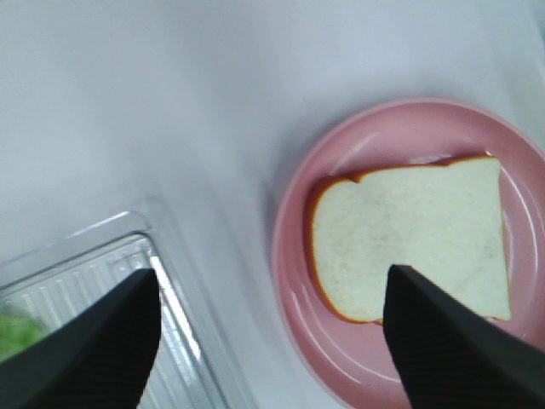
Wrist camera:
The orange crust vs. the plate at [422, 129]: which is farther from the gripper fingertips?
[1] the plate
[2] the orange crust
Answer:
[1]
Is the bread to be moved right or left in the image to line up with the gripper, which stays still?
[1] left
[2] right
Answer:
[1]
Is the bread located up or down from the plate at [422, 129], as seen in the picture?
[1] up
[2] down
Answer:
[2]
